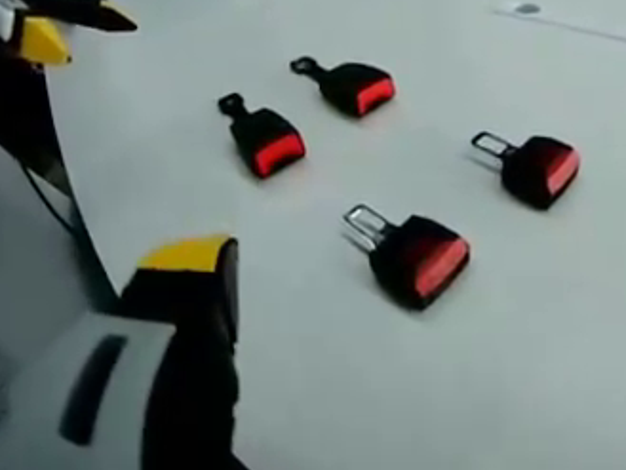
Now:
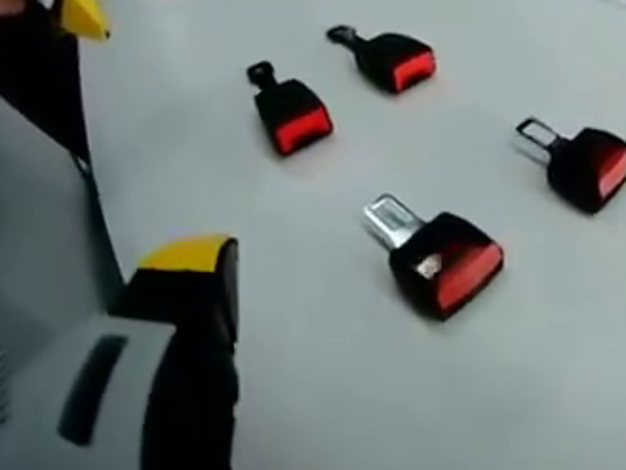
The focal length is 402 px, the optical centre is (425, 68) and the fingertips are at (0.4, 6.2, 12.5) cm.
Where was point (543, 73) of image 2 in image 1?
[492, 93]
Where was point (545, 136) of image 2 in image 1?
[496, 146]
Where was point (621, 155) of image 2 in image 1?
[566, 156]
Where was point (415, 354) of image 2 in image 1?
[396, 344]
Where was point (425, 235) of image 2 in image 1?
[397, 236]
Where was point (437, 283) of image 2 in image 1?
[412, 278]
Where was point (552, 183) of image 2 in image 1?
[506, 186]
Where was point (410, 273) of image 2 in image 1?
[387, 271]
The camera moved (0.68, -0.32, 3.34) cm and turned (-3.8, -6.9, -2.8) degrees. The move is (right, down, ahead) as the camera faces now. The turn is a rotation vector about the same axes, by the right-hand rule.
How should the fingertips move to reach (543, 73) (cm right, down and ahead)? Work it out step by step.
Same point in image 1: (492, 93)
Lens distortion: small
Corrected for the turn = (492, 93) rotated by (3.8, 6.9, 2.8) degrees = (542, 71)
Disparity in y = 71 - 73 = -2 px, too small to triangulate
Depth ~ 36.1 cm
Right of the camera ~ 10.8 cm
Down from the camera ~ 0.4 cm
From the fingertips = (right, down, depth) - fingertips = (10.8, 0.4, 36.1) - (0.4, 6.2, 12.5) = (10.4, -5.8, 23.6) cm
Between the fingers? no
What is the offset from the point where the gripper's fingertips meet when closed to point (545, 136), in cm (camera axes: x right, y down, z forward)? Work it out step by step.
Same point in image 1: (496, 146)
Lens distortion: small
Corrected for the turn = (496, 146) rotated by (3.8, 6.9, 2.8) degrees = (543, 125)
Disparity in y = 125 - 136 = -11 px
Pixels from centre = 125 - 68 = 57 px
Depth = (focal length * move down - pixels from centre * move ahead) / disparity = (402 * (-0.32) - 57 * 3.34) / (-11) = (-128.64 - 190.38) / (-11) = -319.02 / (-11) = 29.0 cm
Right of the camera ~ 8.9 cm
Down from the camera ~ 5.1 cm
From the fingertips = (right, down, depth) - fingertips = (8.9, 5.1, 29.0) - (0.4, 6.2, 12.5) = (8.5, -1.1, 16.5) cm
Between the fingers? no
